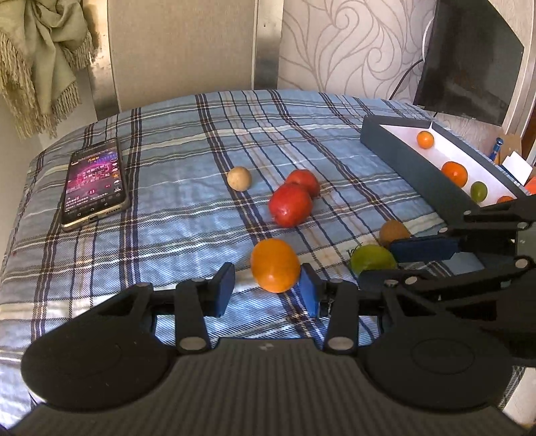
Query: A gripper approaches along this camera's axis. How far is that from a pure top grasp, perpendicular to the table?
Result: 45 degrees
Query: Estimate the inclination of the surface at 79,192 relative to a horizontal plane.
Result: 1 degree
